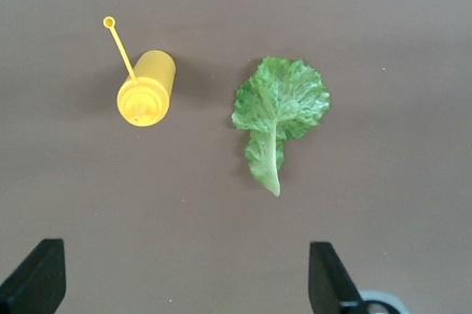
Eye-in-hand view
Would moving the lettuce near [283, 100] leftward in the camera view bring it horizontally closer to the yellow squeeze bottle near [144, 93]?
yes
Which one, the yellow squeeze bottle near [144, 93] or the lettuce near [283, 100], is not the leftmost of the two?
the lettuce
